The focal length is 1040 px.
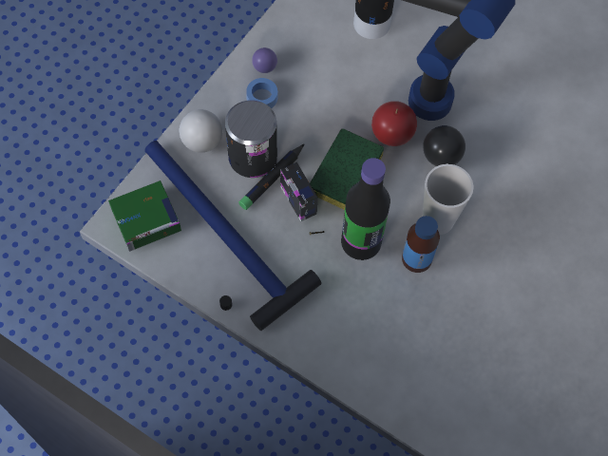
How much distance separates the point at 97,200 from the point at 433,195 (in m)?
1.047

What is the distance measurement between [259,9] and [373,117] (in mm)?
1081

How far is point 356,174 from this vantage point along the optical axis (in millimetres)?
1552

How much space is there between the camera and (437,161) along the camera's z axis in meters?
1.550

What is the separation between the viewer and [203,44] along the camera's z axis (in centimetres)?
252.0

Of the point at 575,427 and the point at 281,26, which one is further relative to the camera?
the point at 281,26

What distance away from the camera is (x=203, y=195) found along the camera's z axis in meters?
1.538

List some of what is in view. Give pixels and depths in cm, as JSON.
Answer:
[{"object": "marker", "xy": [269, 178], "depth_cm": 155.7}, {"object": "box", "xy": [144, 216], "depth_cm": 151.3}, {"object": "ball", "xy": [200, 130], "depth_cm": 153.8}]

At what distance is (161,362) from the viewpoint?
219.0cm

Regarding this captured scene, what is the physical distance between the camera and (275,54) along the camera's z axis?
163.1 cm

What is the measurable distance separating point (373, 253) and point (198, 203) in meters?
0.267

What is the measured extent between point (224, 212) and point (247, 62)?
26.6cm

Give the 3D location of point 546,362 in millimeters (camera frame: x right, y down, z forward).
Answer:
(342, 190, 1463)

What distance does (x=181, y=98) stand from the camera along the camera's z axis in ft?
8.059

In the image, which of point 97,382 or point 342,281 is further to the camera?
point 97,382

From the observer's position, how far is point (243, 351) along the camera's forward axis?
2.203 metres

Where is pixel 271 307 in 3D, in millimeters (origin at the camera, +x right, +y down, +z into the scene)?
(-46, 111, 1462)
